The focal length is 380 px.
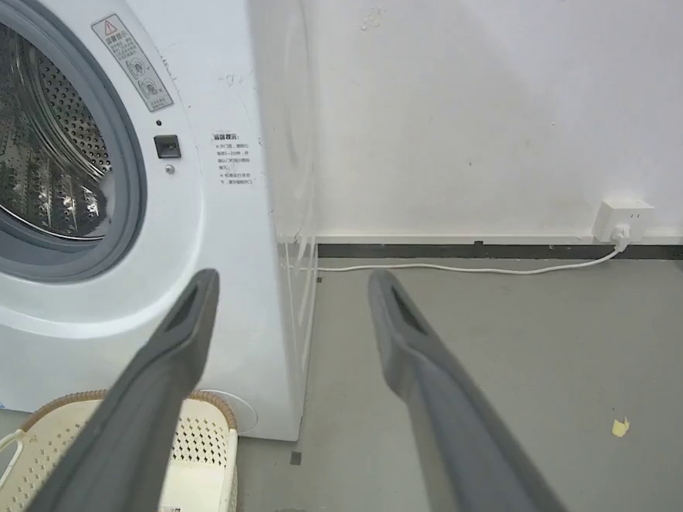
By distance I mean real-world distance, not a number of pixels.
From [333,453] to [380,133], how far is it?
0.630 m

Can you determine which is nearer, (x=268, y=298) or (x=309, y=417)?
(x=268, y=298)

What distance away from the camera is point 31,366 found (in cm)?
49.7

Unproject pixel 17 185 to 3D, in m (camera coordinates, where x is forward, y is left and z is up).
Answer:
(0.522, 0.513, 0.114)

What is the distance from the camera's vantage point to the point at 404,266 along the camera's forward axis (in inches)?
38.14

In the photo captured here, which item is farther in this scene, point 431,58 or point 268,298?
point 431,58

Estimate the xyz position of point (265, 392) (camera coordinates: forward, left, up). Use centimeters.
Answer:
(49.8, 10.2, -18.3)

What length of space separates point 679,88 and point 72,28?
1.029 metres

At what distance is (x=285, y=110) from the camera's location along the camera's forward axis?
0.422 meters

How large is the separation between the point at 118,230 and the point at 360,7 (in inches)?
24.10

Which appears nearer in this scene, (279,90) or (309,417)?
(279,90)

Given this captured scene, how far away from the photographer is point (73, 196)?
60.3cm

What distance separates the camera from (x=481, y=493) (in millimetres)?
61

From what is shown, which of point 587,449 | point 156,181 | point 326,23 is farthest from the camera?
point 326,23

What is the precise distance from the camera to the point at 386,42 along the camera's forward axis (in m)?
0.743

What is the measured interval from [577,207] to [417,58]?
0.503 metres

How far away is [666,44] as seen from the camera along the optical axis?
76.0cm

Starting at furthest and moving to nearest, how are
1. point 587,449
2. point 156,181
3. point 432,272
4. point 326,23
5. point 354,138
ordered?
point 432,272 → point 354,138 → point 326,23 → point 587,449 → point 156,181

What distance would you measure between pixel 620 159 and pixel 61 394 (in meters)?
1.163

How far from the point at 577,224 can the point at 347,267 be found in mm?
539

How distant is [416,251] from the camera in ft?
3.207

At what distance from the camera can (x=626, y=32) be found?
2.455ft

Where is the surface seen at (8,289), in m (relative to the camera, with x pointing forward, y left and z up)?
(0.441, 0.448, -0.045)
